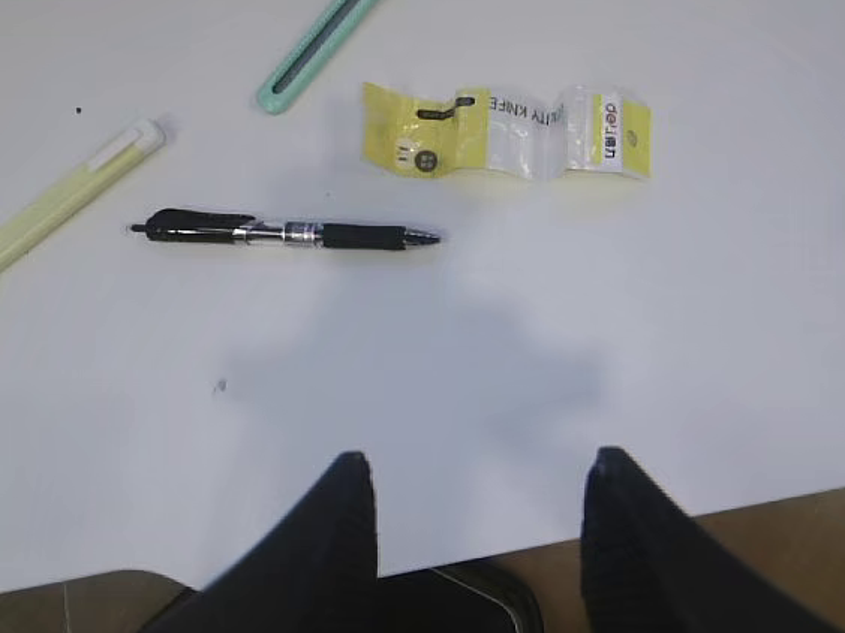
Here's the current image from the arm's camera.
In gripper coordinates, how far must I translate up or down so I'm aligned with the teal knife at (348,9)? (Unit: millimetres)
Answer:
up by 61 millimetres
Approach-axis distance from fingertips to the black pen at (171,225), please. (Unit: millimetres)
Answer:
236 millimetres
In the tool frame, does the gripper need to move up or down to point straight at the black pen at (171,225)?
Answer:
down
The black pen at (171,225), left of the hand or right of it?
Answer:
left
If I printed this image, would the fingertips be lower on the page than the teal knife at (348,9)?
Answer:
yes
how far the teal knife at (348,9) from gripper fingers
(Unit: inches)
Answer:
11.8 inches
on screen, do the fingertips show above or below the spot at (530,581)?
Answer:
above
